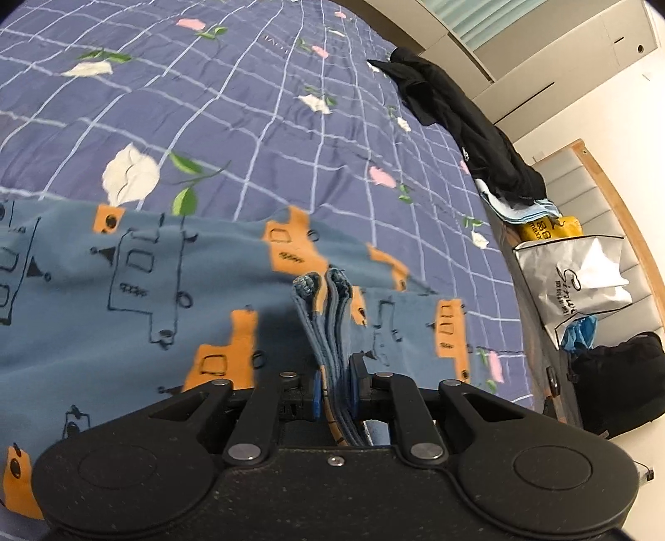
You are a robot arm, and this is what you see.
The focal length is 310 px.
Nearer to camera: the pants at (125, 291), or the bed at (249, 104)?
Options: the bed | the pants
the pants
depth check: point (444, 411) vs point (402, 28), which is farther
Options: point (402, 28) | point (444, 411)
point (402, 28)
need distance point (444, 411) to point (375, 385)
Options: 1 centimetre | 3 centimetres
3 centimetres
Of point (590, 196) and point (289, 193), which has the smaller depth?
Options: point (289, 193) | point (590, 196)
point (289, 193)
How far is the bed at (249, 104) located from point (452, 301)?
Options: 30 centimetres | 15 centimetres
30 centimetres
